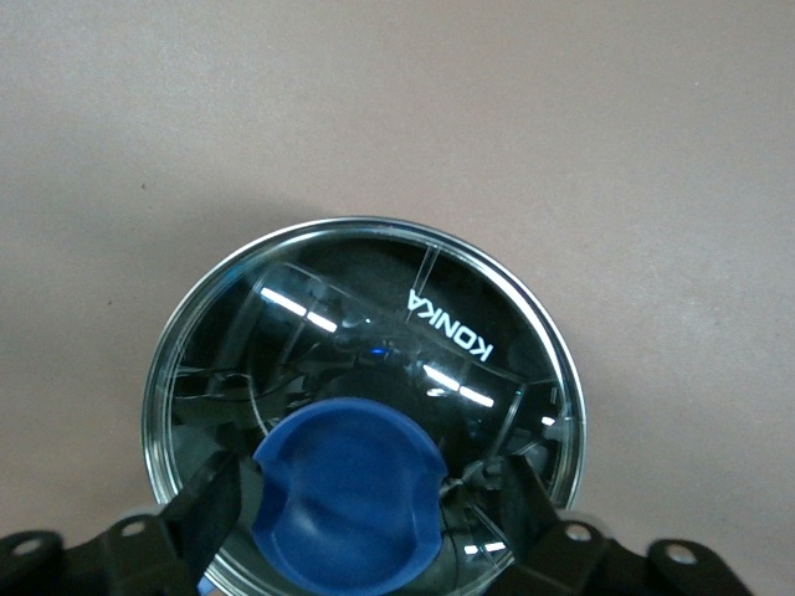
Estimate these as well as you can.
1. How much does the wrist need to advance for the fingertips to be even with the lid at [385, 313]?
~2.8 centimetres
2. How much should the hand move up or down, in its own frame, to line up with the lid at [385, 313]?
5.6 centimetres up
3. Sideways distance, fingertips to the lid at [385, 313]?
0.4 centimetres to the right
